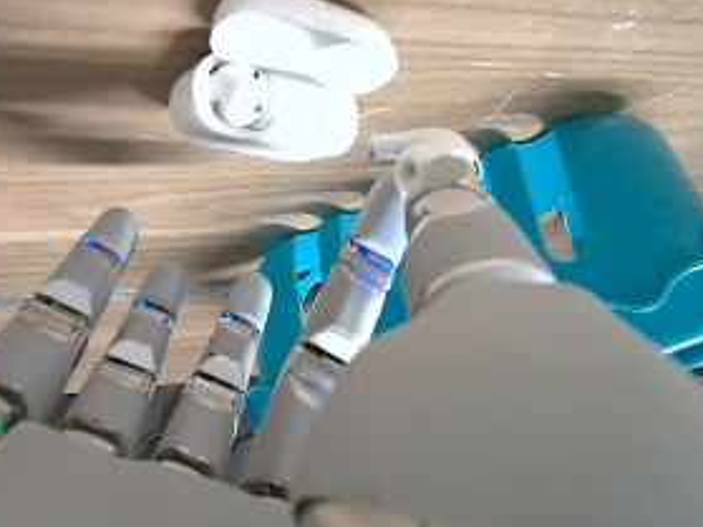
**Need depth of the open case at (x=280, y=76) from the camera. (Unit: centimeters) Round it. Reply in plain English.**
The estimated depth of the open case at (x=280, y=76) from the camera is 17 cm.

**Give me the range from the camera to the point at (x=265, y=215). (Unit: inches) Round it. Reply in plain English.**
The distance from the camera to the point at (x=265, y=215) is 11 in.

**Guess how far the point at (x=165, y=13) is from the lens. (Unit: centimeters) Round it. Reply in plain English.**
Relative to the camera, the point at (x=165, y=13) sits at a depth of 16 cm.

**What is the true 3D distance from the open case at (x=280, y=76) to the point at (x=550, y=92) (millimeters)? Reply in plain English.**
distance from the open case at (x=280, y=76) to the point at (x=550, y=92) is roughly 124 mm

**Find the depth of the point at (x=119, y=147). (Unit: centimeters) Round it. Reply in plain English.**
Seen from the camera, the point at (x=119, y=147) lies at a depth of 20 cm.

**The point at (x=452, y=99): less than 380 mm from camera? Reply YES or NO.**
YES.

